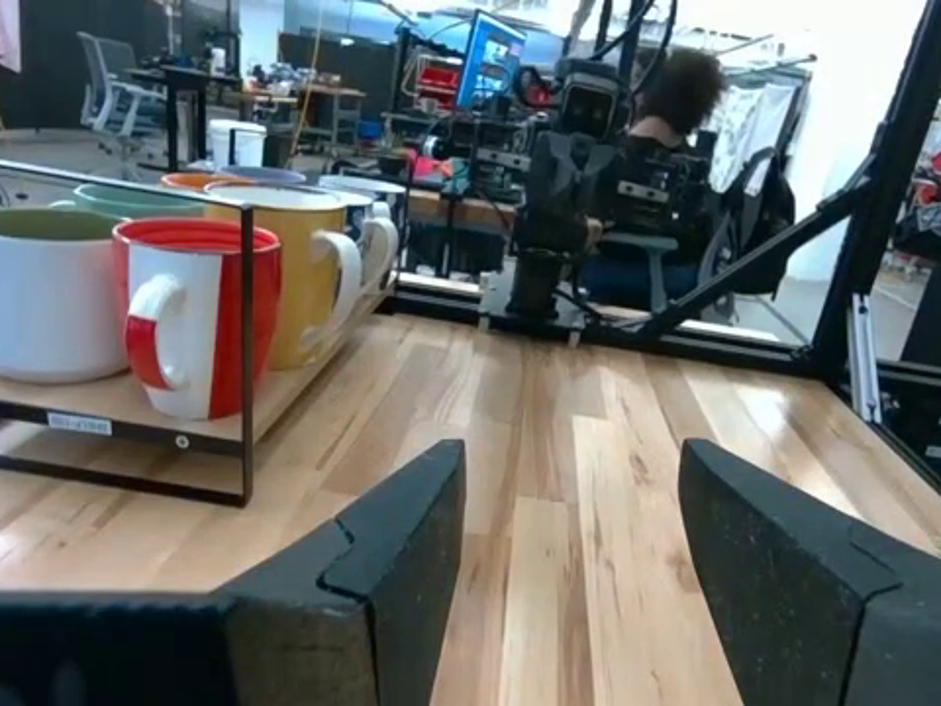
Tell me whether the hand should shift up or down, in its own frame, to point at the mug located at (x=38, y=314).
down

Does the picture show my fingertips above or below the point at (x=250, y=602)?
above

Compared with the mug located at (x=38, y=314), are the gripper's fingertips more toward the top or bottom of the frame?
bottom

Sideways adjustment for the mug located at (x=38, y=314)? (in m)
left by 0.29

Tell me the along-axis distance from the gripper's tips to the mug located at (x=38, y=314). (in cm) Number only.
25

